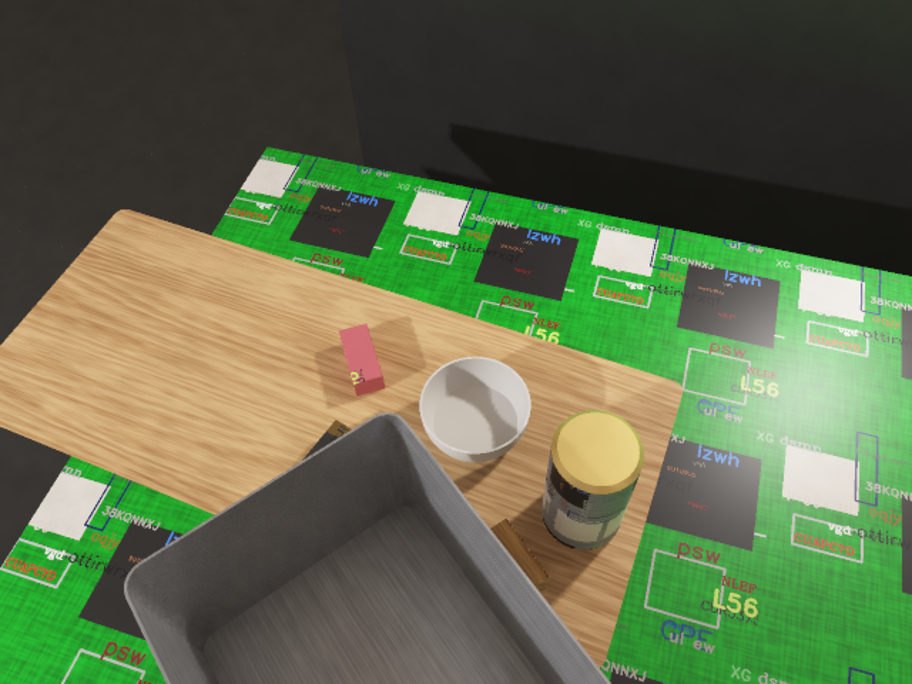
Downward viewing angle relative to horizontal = 56 degrees
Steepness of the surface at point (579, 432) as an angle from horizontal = 0 degrees
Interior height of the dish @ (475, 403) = 1.3 inches
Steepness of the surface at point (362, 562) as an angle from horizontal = 0 degrees
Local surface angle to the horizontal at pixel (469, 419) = 0 degrees
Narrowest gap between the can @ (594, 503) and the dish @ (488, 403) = 1.6 inches
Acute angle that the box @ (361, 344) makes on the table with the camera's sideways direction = 73 degrees
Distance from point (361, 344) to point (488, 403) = 5.2 inches
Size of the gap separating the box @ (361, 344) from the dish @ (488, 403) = 1.8 inches
